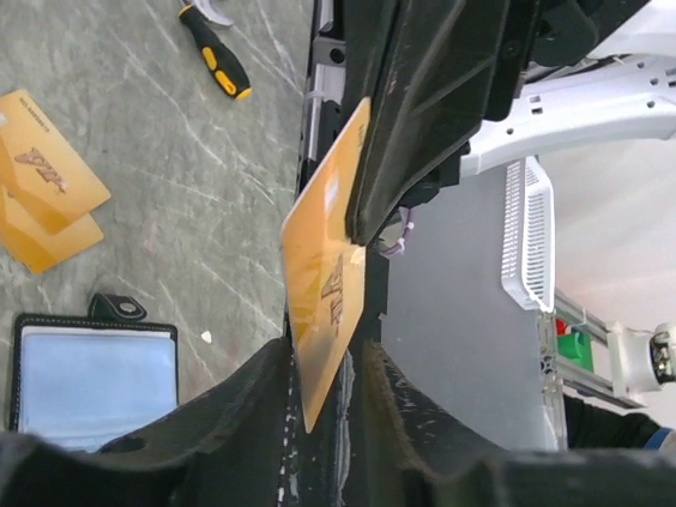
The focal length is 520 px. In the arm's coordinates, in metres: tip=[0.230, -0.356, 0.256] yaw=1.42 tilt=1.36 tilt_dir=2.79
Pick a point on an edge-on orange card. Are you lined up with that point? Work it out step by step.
Edge-on orange card: at (324, 260)
Going straight down, the gripper lands at: (325, 351)
Gap right in the picture ≈ -0.021 m
Gap up in the picture ≈ 0.014 m
Picture right, in the arm's axes = (cos(yaw), sin(yaw)) = (cos(1.42), sin(1.42)) = (0.150, 0.989)
Picture up, in the arm's axes = (-sin(yaw), cos(yaw)) = (-0.989, 0.150)
Move = gap right × picture right + gap up × picture up = -0.021 × (0.150, 0.989) + 0.014 × (-0.989, 0.150) = (-0.017, -0.019) m
Goal = tip + move = (0.230, -0.356) + (-0.017, -0.019) = (0.213, -0.375) m
Length of the move = √((-0.017)² + (-0.019)²) = 0.025 m
Lined up (within 0.02 m)? 0.025 ≥ 0.02, so no
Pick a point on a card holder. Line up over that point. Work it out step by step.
Card holder: at (95, 362)
Going straight down, the gripper lands at: (325, 351)
Gap right in the picture ≈ 0.011 m, after correcting for the viewing angle (in raw pixels, the point is left of the landing spot)
Gap up in the picture ≈ 0.039 m, after correcting for the viewing angle (in raw pixels, the point is below the landing spot)
Picture right, in the arm's axes = (cos(yaw), sin(yaw)) = (cos(1.42), sin(1.42)) = (0.150, 0.989)
Picture up, in the arm's axes = (-sin(yaw), cos(yaw)) = (-0.989, 0.150)
Move = gap right × picture right + gap up × picture up = 0.011 × (0.150, 0.989) + 0.039 × (-0.989, 0.150) = (-0.037, 0.017) m
Goal = tip + move = (0.230, -0.356) + (-0.037, 0.017) = (0.193, -0.339) m
Length of the move = √((-0.037)² + 0.017²) = 0.041 m
Already lined up (within 0.02 m)? 0.041 ≥ 0.02, so no
